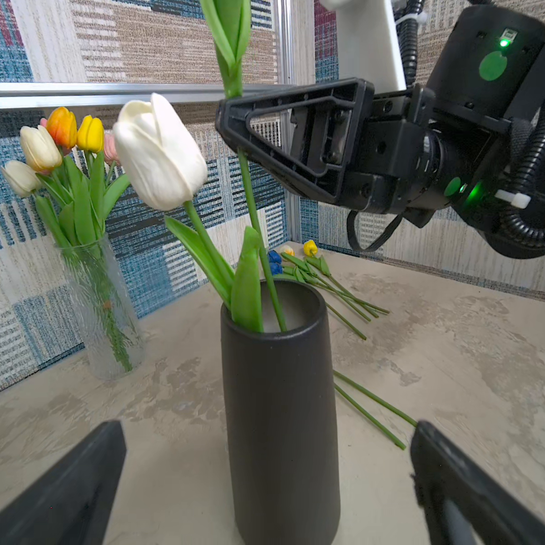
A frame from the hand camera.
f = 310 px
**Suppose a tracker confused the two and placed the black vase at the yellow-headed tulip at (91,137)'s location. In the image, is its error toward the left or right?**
Left.

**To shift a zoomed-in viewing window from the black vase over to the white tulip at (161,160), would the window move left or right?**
Left.

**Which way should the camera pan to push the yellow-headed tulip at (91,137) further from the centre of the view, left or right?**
Right.

